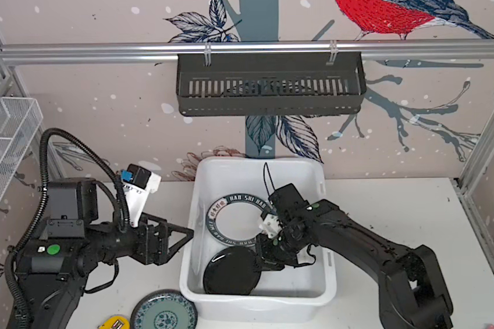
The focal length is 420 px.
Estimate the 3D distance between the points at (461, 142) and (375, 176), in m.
0.24
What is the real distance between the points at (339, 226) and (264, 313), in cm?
28.3
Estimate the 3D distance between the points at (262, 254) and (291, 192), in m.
0.15
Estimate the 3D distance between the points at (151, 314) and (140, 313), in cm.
2.6
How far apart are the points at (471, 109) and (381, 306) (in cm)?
71.7
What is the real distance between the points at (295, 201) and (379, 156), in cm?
47.9
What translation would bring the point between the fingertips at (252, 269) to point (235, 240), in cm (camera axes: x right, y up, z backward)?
-4.3, 6.4, -6.7
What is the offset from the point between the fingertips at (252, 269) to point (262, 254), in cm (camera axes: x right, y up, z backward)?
1.9, 4.3, 10.3
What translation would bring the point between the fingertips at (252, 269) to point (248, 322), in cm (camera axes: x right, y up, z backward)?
-1.2, -11.3, 5.5
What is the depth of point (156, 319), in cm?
96.0
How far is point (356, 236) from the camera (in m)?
0.70
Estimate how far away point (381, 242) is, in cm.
67.3
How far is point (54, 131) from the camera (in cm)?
60.0
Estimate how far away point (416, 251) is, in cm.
63.2
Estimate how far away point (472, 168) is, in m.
1.20
